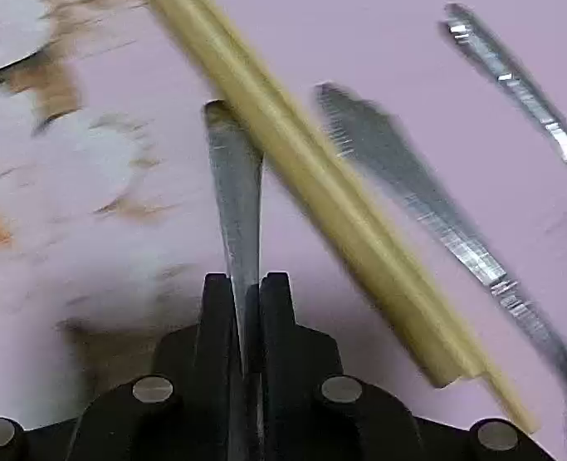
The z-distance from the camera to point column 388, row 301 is 13 cm.
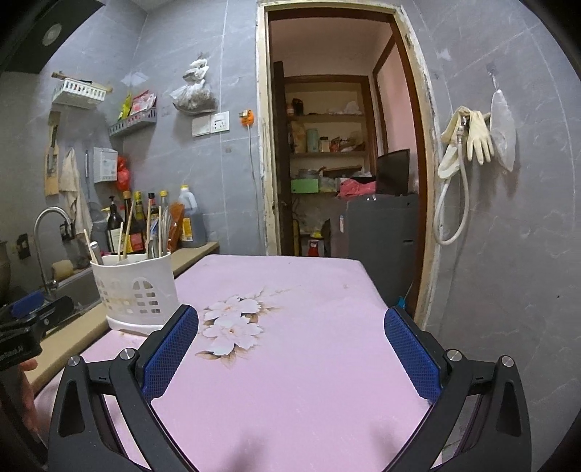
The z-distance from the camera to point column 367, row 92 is 170 cm.
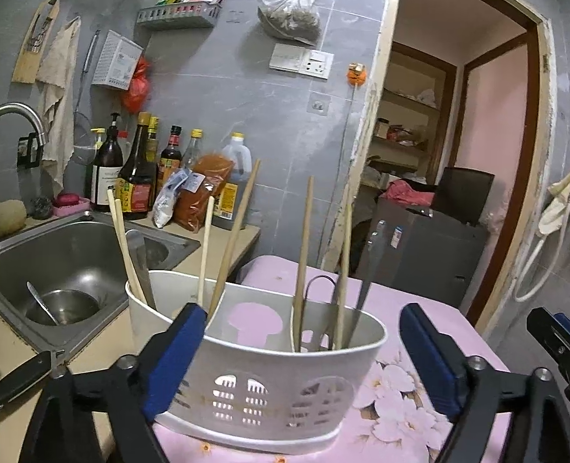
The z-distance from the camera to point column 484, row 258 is 110 cm.
